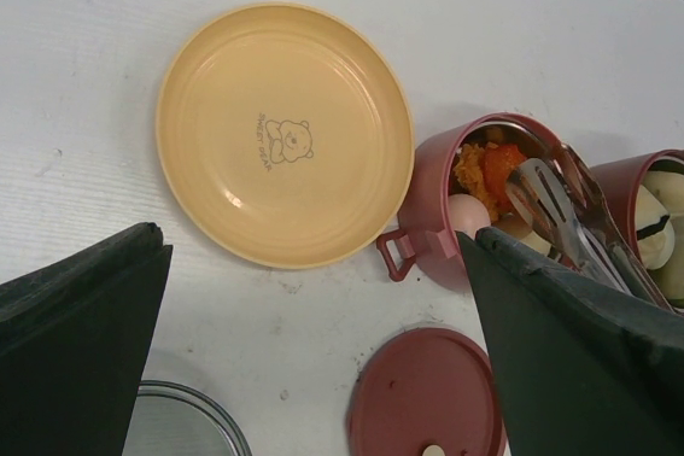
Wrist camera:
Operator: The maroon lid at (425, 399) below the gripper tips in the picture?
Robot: Yes.
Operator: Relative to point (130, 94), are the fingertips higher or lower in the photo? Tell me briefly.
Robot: In the photo, the fingertips appear lower than point (130, 94).
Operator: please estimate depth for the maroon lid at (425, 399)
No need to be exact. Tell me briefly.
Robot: Somewhere near 418 mm.
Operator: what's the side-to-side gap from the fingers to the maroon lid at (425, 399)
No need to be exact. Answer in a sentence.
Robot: I'd say 77 mm to the right.
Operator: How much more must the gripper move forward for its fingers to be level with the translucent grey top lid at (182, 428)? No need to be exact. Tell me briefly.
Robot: Still 6 mm.
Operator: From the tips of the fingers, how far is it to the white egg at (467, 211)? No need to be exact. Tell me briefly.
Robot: Around 288 mm to the white egg at (467, 211).
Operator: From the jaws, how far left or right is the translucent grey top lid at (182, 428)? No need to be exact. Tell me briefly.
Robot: Just about 96 mm to the left.
